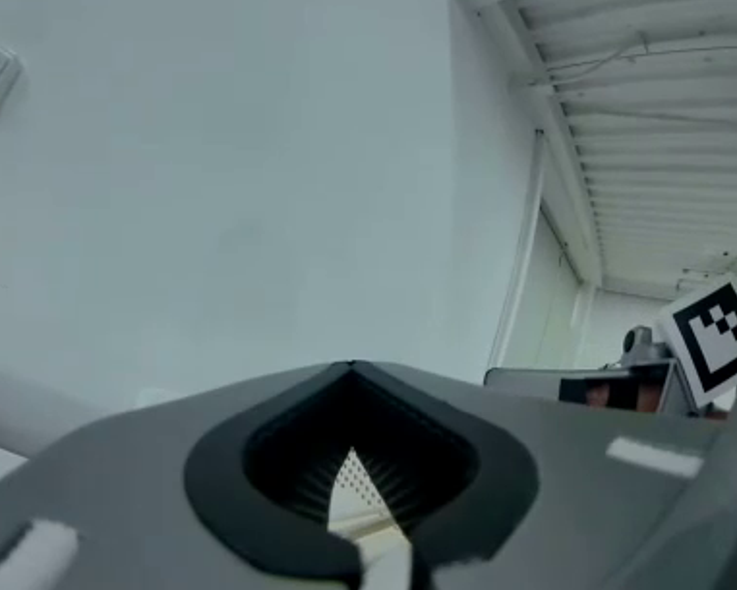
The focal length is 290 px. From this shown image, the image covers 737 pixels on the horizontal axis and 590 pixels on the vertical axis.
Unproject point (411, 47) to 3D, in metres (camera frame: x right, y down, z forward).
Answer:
(0.140, -0.735, 0.673)

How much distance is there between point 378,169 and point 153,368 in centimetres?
66.5

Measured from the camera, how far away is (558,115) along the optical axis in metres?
1.42

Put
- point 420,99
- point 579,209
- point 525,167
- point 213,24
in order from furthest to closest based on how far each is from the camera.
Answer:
1. point 579,209
2. point 525,167
3. point 420,99
4. point 213,24

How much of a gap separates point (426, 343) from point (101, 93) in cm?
107.6

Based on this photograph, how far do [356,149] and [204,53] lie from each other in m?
0.40

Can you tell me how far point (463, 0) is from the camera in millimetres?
785

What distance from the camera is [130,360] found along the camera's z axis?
43.3 centimetres

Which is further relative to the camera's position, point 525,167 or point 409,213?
point 525,167

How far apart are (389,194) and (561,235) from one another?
288.6cm

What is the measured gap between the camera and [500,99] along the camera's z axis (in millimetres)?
1102

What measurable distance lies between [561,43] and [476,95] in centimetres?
78.6

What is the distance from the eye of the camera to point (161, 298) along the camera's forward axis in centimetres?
44.7

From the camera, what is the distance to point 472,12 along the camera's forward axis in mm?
853

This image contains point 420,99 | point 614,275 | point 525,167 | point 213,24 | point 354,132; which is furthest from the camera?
point 614,275

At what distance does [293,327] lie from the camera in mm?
644

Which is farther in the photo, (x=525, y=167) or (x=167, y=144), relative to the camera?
(x=525, y=167)

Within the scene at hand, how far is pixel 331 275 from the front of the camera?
0.68 meters

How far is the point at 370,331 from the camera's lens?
0.81m

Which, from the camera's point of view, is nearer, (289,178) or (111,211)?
(111,211)

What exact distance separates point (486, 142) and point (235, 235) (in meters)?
1.07

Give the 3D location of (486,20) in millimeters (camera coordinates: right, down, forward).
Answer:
(556, -1176, 881)

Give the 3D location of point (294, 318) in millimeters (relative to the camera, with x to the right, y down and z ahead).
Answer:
(-160, 54, 641)
